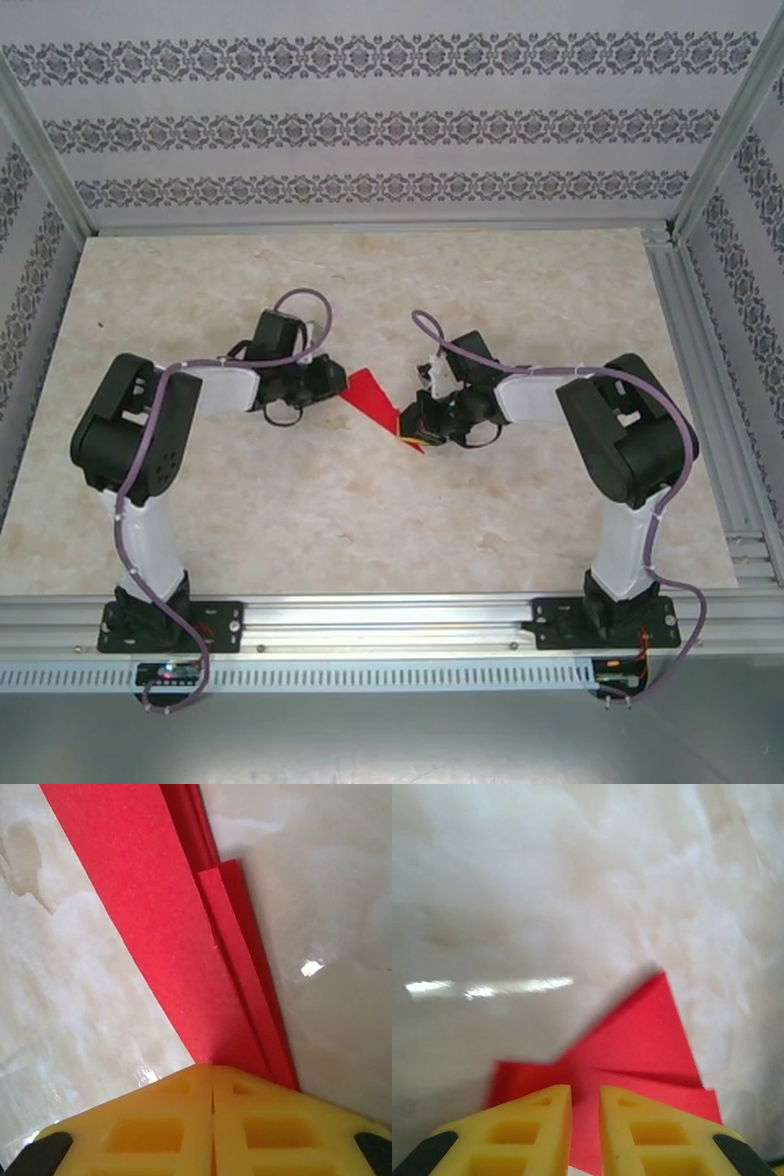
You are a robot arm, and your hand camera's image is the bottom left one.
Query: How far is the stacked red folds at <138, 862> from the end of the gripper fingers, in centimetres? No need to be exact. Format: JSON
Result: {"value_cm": 5}
